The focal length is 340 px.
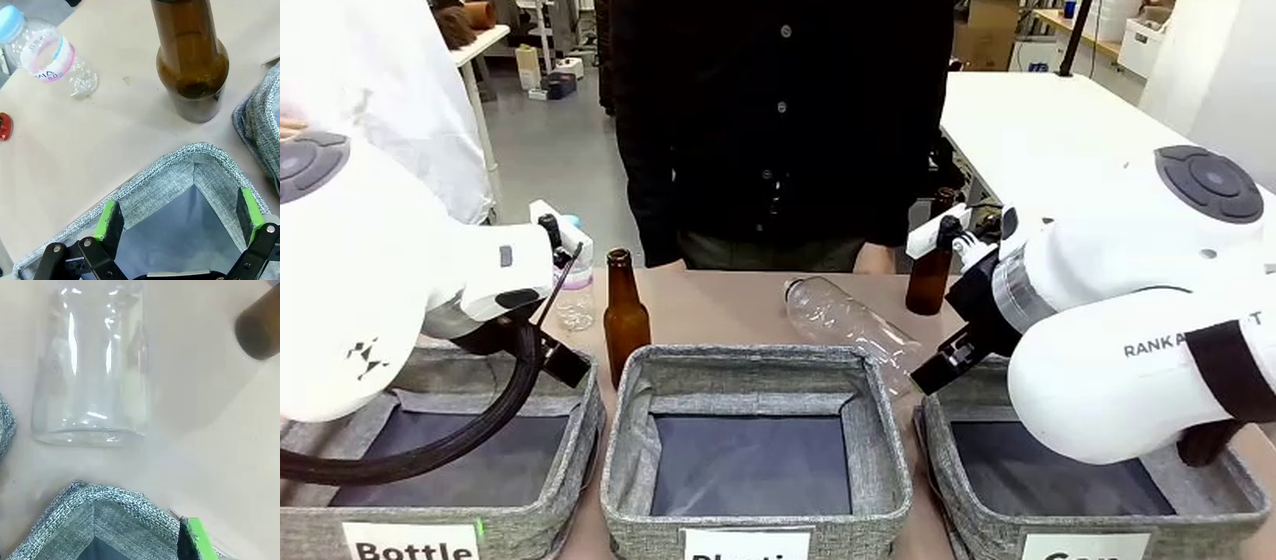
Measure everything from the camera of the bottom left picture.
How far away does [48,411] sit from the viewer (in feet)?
0.85

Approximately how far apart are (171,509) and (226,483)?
60mm

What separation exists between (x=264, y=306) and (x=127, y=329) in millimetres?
133

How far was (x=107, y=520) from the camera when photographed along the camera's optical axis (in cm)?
24.1

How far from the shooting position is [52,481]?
0.25m

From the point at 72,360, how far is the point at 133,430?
7.9cm

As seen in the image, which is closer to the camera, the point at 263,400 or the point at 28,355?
the point at 28,355

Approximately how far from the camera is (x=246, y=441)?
31.5cm

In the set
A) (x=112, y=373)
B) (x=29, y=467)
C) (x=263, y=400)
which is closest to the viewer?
(x=29, y=467)

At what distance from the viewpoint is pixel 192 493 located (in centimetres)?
28.6

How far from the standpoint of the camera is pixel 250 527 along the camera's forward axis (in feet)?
0.98

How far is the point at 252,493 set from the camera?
0.31m

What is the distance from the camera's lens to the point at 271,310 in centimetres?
28.4

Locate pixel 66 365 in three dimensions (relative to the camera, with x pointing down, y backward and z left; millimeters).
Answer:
(-46, -272, 60)

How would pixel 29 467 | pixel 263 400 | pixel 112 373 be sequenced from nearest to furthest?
pixel 29 467
pixel 112 373
pixel 263 400

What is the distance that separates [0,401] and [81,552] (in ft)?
0.45

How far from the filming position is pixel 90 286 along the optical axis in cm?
29.5

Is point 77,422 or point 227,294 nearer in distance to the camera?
point 77,422

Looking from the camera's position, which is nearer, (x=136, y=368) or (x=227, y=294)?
(x=136, y=368)

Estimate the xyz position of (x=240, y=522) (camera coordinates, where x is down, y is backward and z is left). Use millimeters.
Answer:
(94, -297, -98)

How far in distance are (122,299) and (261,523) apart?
9.90 inches

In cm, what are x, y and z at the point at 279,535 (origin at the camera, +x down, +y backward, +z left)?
(11.4, -31.0, -14.7)

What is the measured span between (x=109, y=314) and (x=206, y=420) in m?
0.13
